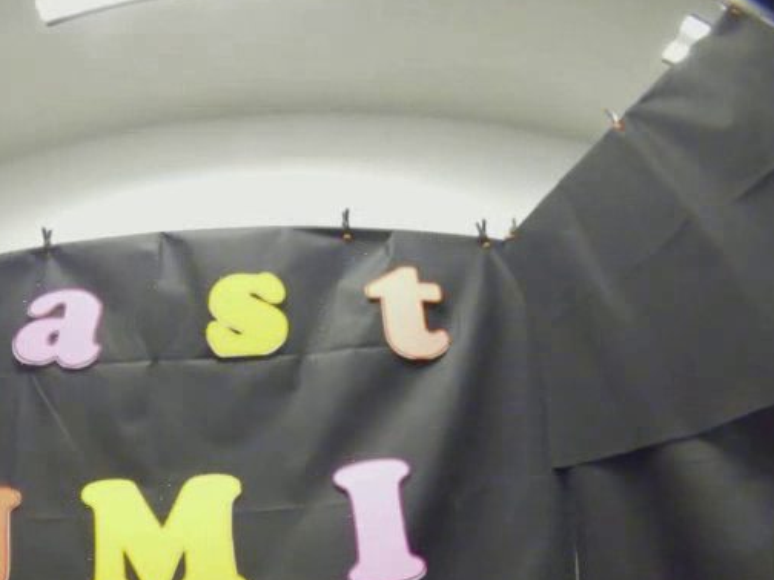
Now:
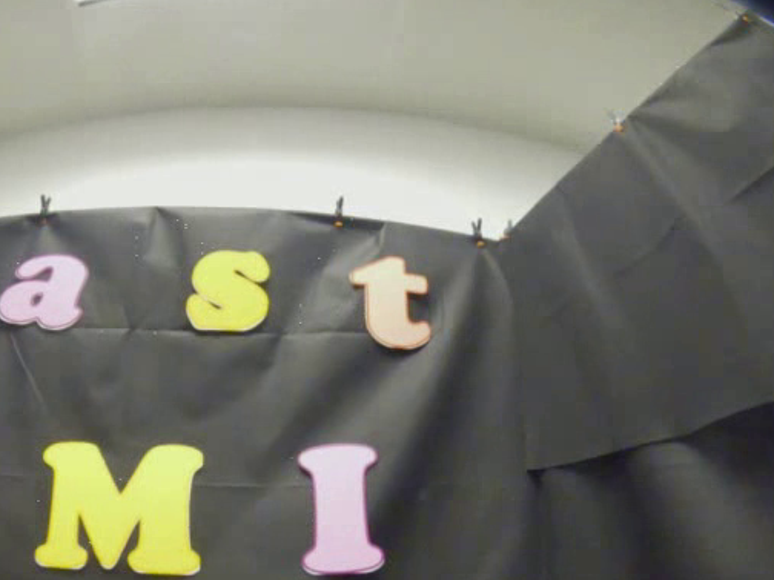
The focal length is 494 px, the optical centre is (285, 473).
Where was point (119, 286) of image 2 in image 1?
[134, 317]
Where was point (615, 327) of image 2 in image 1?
[629, 328]
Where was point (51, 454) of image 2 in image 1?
[88, 494]
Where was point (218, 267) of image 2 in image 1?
[233, 291]
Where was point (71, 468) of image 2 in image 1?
[110, 506]
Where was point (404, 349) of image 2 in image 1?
[425, 359]
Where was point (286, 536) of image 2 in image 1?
[329, 554]
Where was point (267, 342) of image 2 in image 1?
[291, 364]
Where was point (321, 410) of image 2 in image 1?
[350, 427]
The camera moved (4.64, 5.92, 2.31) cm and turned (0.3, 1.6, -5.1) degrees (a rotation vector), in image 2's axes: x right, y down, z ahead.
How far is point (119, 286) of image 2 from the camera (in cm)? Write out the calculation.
Same point in image 1: (134, 317)
Lens distortion: too large to triangulate
Depth ~ 107.1 cm
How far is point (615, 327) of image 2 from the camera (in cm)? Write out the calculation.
Same point in image 1: (629, 328)
Lens distortion: too large to triangulate
Depth ~ 76.2 cm
